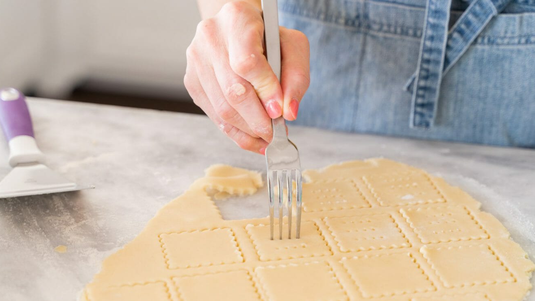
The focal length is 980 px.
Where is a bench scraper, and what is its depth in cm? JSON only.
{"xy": [24, 153], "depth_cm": 81.6}
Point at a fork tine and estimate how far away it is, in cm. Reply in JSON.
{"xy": [270, 201], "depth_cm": 72.3}
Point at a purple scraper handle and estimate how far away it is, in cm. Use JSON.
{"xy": [14, 114], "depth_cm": 85.9}
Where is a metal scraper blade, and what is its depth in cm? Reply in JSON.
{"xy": [33, 182], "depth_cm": 78.7}
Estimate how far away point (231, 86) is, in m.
0.71
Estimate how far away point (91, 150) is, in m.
0.86
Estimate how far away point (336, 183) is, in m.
0.82
